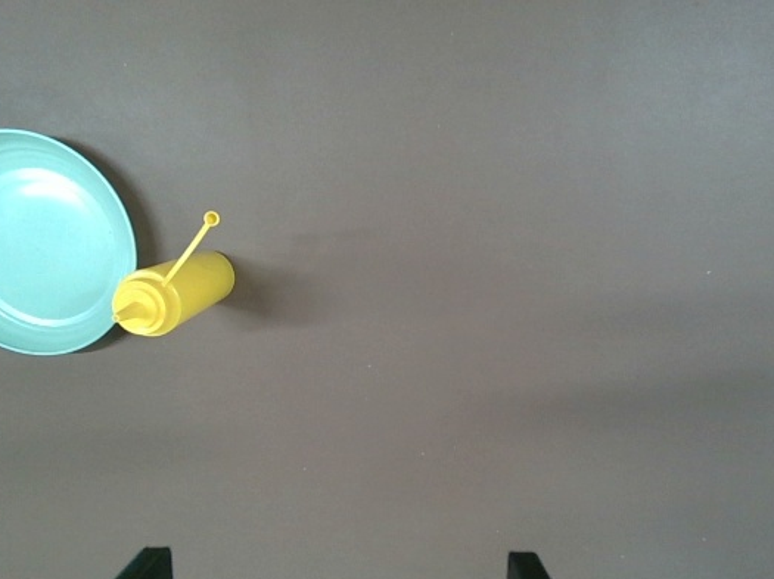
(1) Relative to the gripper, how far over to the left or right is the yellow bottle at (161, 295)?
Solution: Left 13.7 cm
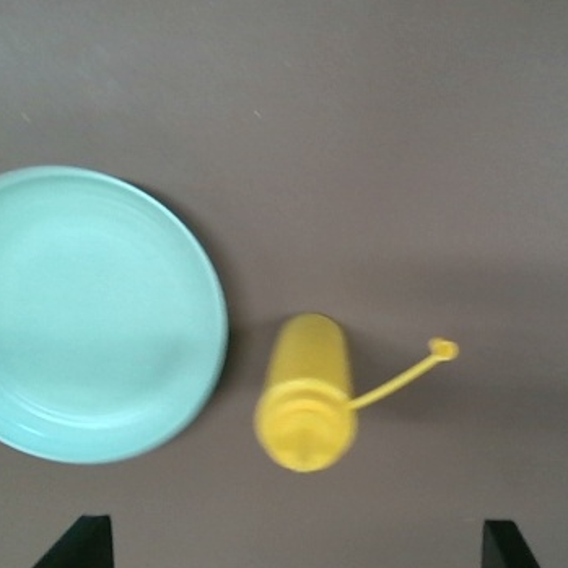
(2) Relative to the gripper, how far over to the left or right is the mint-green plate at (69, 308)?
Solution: Left 17.5 cm
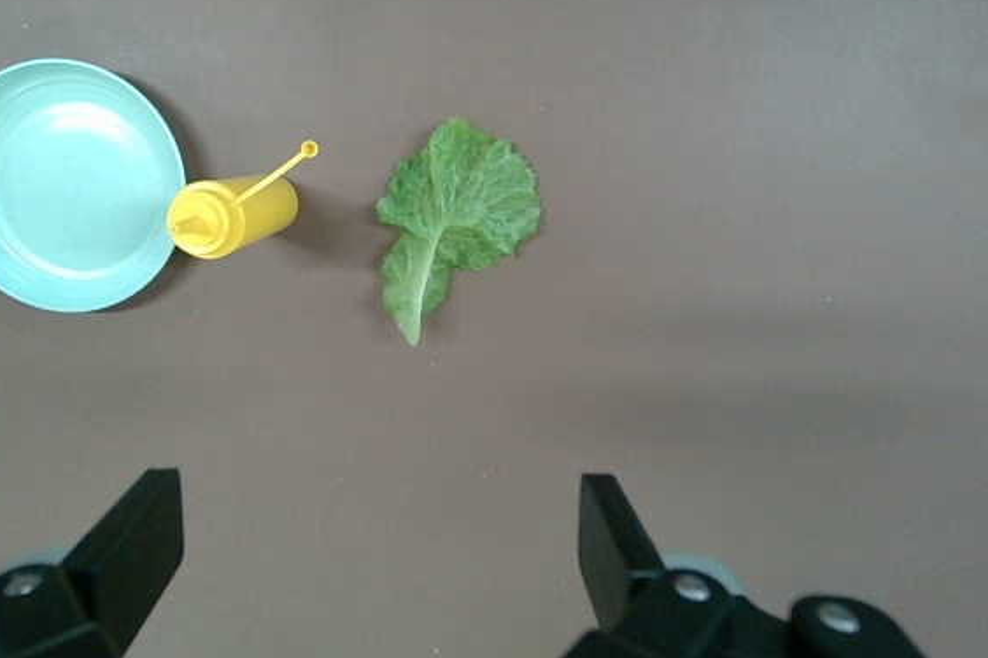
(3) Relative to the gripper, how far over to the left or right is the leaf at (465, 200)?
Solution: Right 4.0 cm
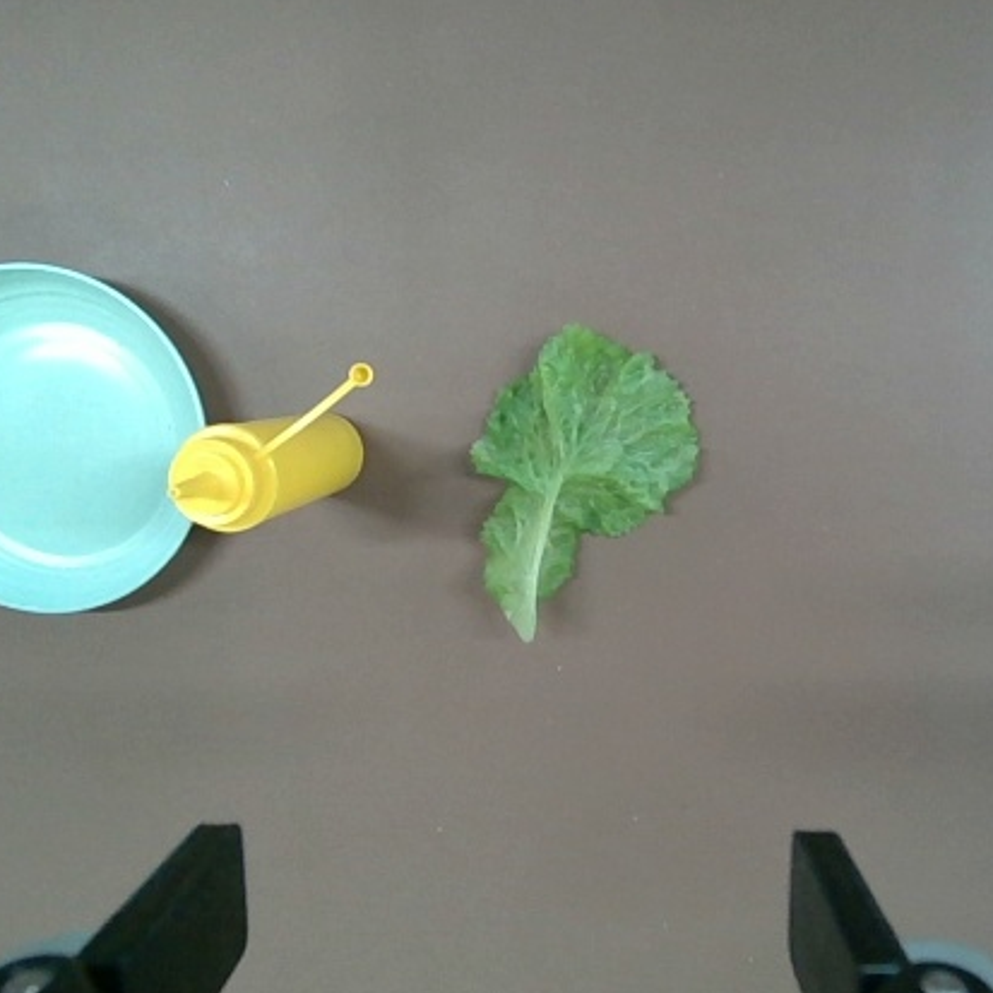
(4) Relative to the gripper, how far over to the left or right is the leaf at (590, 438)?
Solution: Right 1.6 cm
